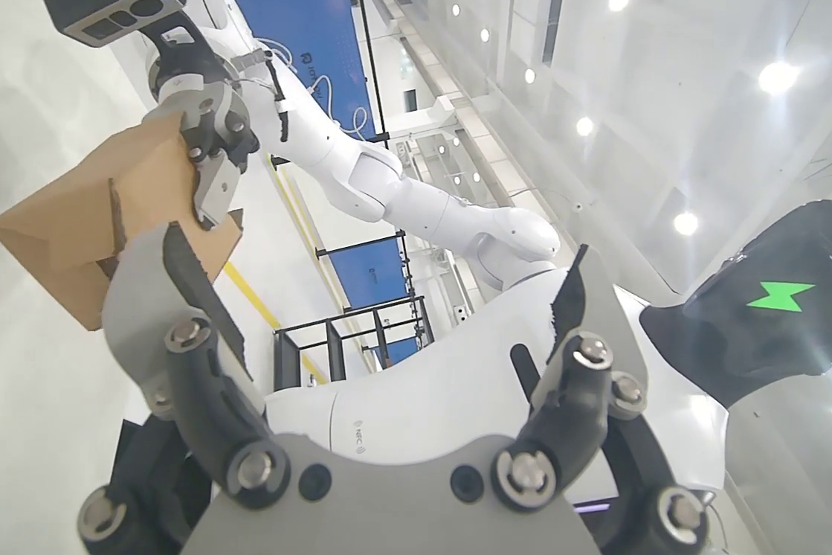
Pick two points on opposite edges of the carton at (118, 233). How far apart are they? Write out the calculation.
Real size ≈ 9.6 cm
Edges: (38, 282), (193, 188)
Size in pixels = √((193 - 38)² + (282 - 188)²) = 181 px
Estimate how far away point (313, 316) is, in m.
3.436
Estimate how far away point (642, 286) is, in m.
4.456
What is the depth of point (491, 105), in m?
6.312
